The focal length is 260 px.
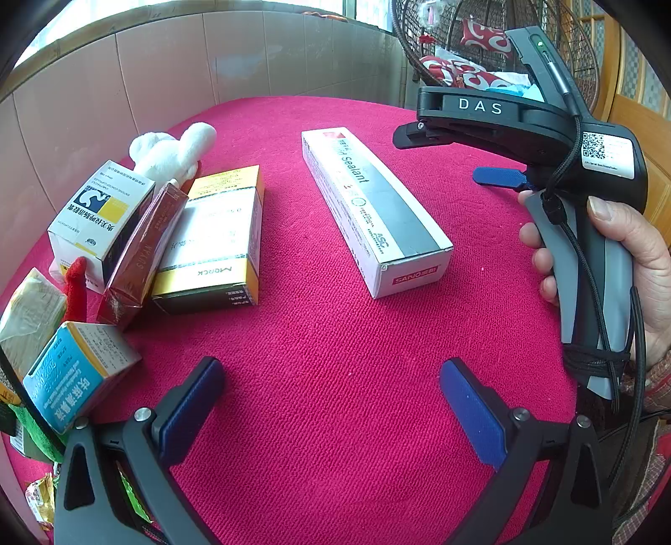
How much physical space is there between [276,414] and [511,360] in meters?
0.126

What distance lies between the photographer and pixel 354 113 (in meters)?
0.332

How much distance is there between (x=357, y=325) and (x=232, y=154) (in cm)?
23.7

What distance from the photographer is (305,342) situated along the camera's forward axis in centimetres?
12.4

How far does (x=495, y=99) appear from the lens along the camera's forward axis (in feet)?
0.269

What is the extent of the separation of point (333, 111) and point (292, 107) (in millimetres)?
79

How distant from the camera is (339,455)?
0.303ft

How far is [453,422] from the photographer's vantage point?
99mm

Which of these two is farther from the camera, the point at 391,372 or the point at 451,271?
the point at 451,271

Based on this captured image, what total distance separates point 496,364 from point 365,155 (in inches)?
6.85

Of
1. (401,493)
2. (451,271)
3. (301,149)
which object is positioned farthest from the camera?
(301,149)

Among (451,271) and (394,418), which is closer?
(394,418)

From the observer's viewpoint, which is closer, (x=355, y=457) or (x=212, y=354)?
(x=355, y=457)

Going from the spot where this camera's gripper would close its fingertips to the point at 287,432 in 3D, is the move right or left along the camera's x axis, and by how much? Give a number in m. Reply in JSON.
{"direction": "left", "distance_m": 0.019}

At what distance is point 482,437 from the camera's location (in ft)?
0.221

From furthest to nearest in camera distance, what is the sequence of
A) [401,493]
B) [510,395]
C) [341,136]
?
[341,136] > [510,395] > [401,493]

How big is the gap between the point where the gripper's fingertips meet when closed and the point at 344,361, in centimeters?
1.3

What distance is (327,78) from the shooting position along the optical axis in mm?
729

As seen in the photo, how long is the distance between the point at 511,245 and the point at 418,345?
0.124 metres

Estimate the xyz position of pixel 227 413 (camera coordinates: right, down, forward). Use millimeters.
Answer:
(-49, 60, 103)

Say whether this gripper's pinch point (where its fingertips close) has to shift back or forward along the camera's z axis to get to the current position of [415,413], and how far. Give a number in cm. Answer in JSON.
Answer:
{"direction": "back", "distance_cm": 2.8}

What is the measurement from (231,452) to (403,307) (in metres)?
0.113

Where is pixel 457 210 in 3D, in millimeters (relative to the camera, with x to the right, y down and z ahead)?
(103, -61, 189)

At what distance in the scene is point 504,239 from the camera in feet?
0.559

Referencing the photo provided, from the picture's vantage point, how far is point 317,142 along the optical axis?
0.201 m

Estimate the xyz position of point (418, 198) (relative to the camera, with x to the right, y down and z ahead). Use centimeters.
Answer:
(7.0, -7.0, 19.6)

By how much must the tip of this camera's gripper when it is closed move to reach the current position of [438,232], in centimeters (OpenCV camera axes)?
(5.9, -6.4, 0.3)
